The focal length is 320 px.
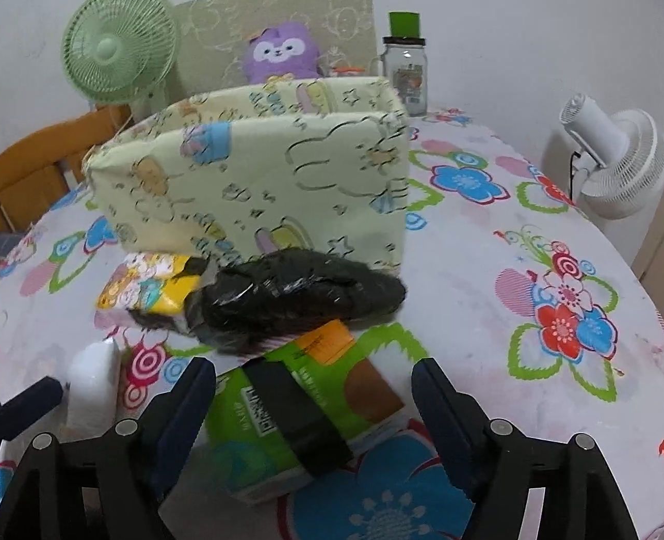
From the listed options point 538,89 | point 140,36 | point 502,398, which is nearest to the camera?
point 502,398

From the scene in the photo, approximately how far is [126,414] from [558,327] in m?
0.240

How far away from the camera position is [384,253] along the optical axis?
6.77 inches

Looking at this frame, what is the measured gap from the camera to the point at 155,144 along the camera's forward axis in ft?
0.445

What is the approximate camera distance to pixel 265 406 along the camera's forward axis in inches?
4.15

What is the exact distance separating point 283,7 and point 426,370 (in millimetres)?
651

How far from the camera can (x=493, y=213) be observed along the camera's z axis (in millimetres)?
238

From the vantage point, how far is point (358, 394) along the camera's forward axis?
0.359 feet

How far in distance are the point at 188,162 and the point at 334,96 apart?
15.7 centimetres

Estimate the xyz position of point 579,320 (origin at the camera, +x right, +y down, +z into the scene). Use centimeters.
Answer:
(15.2, 2.9, 14.9)

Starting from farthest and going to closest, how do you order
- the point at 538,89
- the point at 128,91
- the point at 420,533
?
1. the point at 538,89
2. the point at 128,91
3. the point at 420,533

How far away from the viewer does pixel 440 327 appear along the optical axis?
0.158m

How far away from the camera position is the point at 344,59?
1.733 ft

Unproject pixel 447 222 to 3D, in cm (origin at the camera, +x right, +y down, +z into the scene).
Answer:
(8.8, -3.6, 23.0)

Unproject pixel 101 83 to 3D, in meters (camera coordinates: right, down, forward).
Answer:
(-0.347, -0.294, 0.329)

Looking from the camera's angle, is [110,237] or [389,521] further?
[110,237]

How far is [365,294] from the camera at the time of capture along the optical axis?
13.5cm

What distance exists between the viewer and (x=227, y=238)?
0.575 feet

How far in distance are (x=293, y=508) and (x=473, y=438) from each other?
75mm

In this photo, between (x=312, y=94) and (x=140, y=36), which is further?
(x=140, y=36)

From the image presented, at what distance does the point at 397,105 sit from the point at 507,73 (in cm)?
62.4

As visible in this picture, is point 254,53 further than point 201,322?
Yes

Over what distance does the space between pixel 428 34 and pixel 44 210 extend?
43.94 inches
